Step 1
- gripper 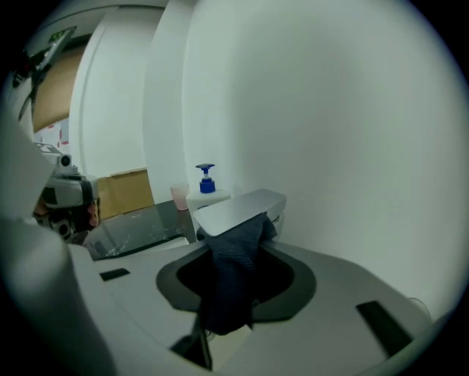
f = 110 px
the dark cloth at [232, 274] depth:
7.4 centimeters.
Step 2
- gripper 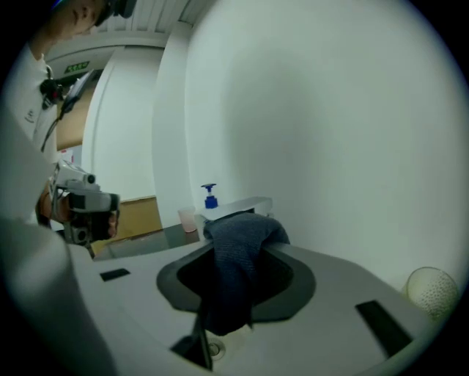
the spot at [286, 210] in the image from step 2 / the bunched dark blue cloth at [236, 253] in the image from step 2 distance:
15.7 centimeters.
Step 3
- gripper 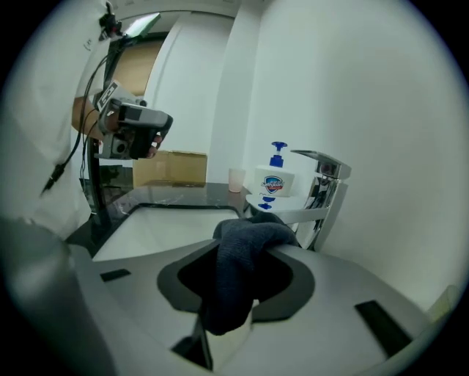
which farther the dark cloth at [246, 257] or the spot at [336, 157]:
The spot at [336, 157].
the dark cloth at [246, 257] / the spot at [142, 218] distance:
30.0 centimeters.
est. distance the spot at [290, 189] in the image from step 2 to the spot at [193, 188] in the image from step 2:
53.1 centimeters.
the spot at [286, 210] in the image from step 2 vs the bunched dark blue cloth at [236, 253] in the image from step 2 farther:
The spot at [286, 210] in the image from step 2.
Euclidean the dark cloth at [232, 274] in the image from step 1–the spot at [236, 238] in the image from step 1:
2.9 centimeters.
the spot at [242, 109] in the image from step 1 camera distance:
20.6 centimeters.
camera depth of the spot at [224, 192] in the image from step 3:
48.3 centimeters.
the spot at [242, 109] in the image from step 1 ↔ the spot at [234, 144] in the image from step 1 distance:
8.0 centimeters.
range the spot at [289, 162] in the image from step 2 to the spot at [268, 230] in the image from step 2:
13.9 centimeters.
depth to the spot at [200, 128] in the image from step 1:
36.5 centimeters.
